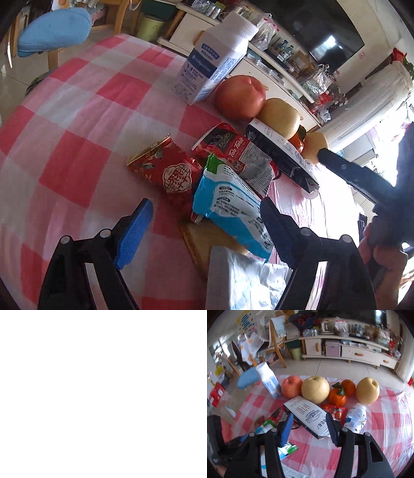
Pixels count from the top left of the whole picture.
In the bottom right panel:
Query: Could you estimate how far the white-and-black flat box @ [308, 414] is from the camera?
Result: About 16.5 cm.
Query: Could you estimate how far the point at [368, 381] is from the camera?
Result: About 16.5 cm.
Query: Could you estimate how far the point at [346, 342] is from the camera?
Result: About 87.3 cm.
Query: Could you estimate how far the point at [320, 441] is from the camera?
Result: About 16.8 cm.
Query: Could you estimate how far the point at [282, 452] is from the camera?
Result: About 13.9 cm.
Query: Could you estimate how far the point at [276, 337] is from the camera?
Result: About 87.3 cm.
Query: How far does the point at [319, 386] lie from the point of view of this shot?
Result: About 18.9 cm.
Query: Camera distance of the point at [270, 356]?
Result: About 136.3 cm.
